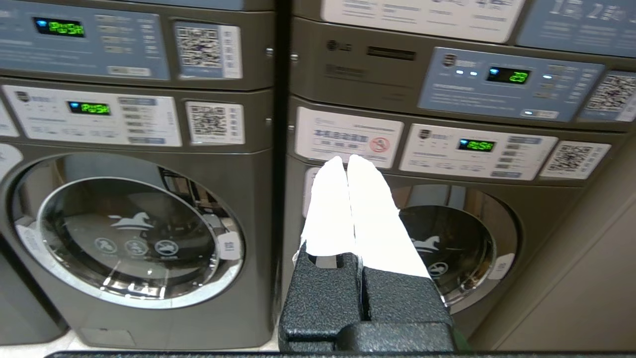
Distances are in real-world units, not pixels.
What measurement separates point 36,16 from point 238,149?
0.360 meters

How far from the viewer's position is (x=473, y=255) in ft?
2.736

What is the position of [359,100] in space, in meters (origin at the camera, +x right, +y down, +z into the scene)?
(0.067, -0.136, 0.555)

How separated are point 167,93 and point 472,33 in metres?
0.504

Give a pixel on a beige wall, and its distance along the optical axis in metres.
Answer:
[586,278], 0.860 metres

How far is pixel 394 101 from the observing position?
0.552 m

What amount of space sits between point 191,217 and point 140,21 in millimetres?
428

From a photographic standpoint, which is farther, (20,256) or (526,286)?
(526,286)

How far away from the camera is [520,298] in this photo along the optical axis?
3.161 ft

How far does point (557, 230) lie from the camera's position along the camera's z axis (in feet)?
2.606

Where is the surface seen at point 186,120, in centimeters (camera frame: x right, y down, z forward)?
(-24.9, -11.1, 59.8)

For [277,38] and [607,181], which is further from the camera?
[607,181]

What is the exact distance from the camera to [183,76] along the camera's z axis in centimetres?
54.8

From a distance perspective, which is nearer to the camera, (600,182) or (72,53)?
(72,53)

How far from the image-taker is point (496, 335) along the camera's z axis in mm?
1067

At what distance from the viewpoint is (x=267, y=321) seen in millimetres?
1089

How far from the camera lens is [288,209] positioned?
0.750m

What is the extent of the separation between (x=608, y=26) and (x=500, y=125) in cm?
19.3
